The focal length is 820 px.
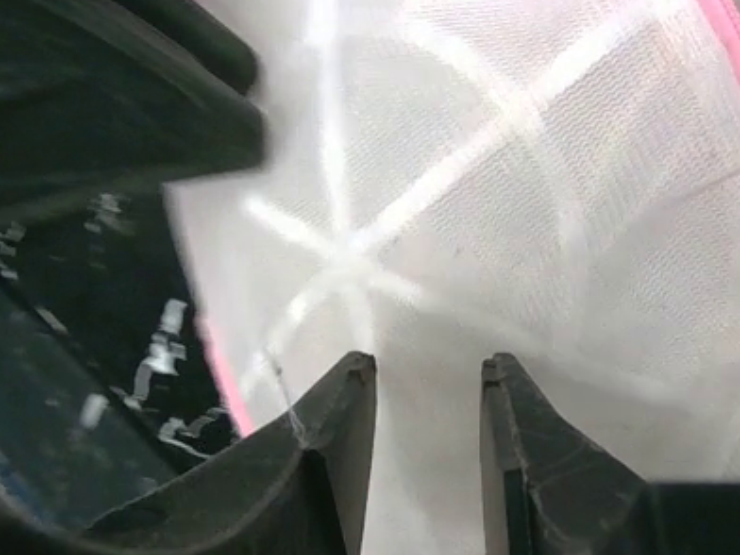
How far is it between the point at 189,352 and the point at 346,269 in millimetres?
116

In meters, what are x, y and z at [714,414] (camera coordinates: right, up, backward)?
(0.057, -0.023, -0.129)

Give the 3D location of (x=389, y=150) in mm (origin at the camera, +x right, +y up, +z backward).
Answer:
(4, 23, -151)

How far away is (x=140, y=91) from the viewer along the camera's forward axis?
14.4cm

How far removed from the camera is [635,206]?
0.425 ft

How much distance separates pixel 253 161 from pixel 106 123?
0.088ft

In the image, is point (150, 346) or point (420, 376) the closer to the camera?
point (420, 376)

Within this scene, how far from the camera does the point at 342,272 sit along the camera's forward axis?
0.530ft

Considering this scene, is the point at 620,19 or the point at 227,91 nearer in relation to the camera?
the point at 620,19

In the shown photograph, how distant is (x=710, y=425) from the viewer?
130 millimetres

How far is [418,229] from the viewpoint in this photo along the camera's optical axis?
151 millimetres

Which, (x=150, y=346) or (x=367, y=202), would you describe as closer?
(x=367, y=202)

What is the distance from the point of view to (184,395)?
266 mm

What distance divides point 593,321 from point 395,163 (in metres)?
0.05

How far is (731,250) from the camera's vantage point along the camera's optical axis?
0.12 metres

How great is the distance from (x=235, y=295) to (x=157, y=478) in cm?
12.3

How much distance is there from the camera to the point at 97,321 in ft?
0.94

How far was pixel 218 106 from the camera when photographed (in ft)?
0.49

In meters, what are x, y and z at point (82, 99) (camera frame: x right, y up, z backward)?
(-0.047, 0.030, -0.142)

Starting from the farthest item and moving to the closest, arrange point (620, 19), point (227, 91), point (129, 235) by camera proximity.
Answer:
point (129, 235) > point (227, 91) > point (620, 19)

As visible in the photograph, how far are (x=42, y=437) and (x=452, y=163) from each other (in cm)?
23.1

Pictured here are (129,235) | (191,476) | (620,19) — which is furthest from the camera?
(129,235)

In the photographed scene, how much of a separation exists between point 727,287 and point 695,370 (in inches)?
0.59
